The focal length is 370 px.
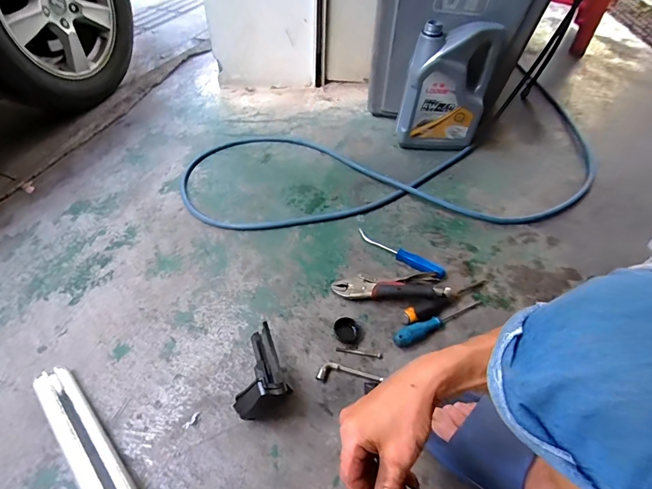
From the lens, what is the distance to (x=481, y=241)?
818 millimetres

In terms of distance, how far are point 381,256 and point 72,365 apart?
0.62 meters

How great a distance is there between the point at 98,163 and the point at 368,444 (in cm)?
114.2

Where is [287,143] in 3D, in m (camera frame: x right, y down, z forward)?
(-0.112, -0.293, 1.062)

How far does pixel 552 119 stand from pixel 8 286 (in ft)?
4.98

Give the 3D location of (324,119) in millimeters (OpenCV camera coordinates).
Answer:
(-6, -395, 1165)

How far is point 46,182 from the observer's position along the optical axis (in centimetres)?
105.9

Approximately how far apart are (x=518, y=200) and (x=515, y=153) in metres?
0.19

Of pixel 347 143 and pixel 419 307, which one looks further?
pixel 347 143

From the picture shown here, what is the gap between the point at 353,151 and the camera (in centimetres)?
104.1

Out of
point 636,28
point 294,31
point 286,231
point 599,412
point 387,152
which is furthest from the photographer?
point 636,28

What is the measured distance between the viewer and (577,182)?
3.135 feet

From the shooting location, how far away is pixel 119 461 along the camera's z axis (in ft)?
1.69

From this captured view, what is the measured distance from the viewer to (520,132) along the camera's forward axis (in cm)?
108.5

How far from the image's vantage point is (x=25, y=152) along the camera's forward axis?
3.754 feet

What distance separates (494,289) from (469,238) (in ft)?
0.45

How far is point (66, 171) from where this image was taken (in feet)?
3.57

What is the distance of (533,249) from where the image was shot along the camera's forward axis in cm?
81.1

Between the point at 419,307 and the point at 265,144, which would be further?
the point at 265,144

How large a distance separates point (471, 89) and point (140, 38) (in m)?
1.61

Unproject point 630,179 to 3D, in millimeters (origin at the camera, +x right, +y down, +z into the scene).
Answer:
(749, -160, 938)

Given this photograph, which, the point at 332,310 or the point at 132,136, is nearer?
the point at 332,310

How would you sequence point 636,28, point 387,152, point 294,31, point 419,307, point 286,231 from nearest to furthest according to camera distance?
1. point 419,307
2. point 286,231
3. point 387,152
4. point 294,31
5. point 636,28
